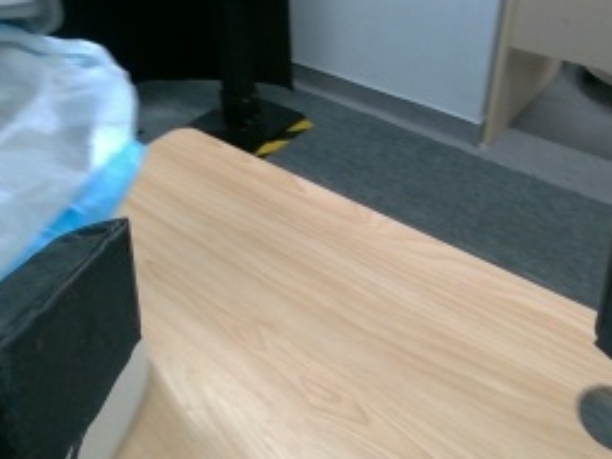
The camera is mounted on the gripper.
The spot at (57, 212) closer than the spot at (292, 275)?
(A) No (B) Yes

(B)

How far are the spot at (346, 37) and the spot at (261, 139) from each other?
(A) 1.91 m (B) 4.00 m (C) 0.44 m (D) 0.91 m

(C)

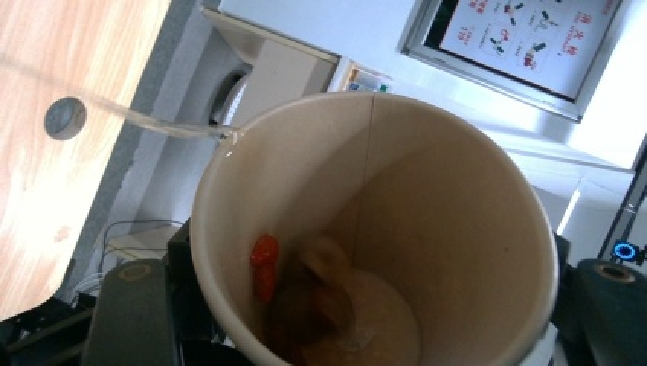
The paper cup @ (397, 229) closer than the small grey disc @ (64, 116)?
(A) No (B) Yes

(B)

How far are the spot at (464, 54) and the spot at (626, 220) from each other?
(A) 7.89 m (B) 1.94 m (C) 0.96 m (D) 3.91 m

(C)

